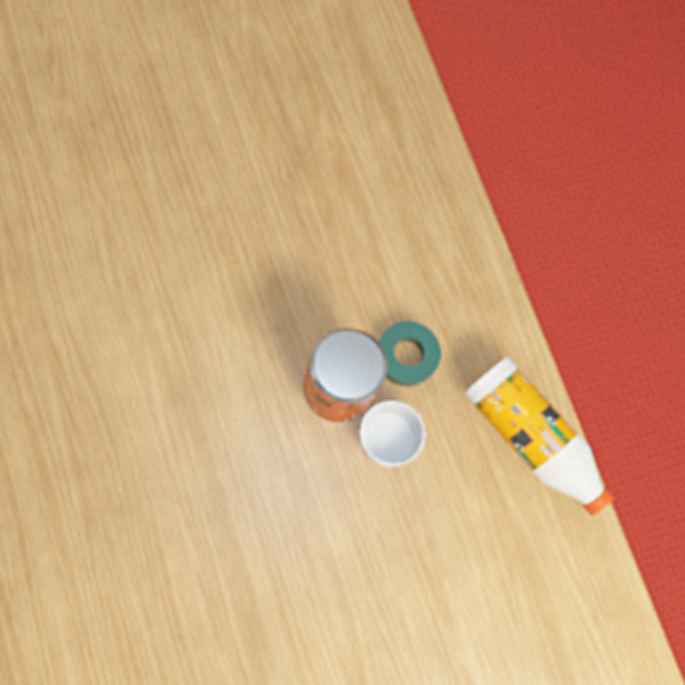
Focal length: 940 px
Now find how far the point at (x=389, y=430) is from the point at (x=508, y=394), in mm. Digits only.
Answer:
130
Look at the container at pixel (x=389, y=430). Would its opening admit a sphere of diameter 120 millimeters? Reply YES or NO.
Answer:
NO
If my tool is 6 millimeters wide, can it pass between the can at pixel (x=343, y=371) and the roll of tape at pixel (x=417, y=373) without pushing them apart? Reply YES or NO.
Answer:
YES
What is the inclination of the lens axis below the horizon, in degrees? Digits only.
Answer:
73
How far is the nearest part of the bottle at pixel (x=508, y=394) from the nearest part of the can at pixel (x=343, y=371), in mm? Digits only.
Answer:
93
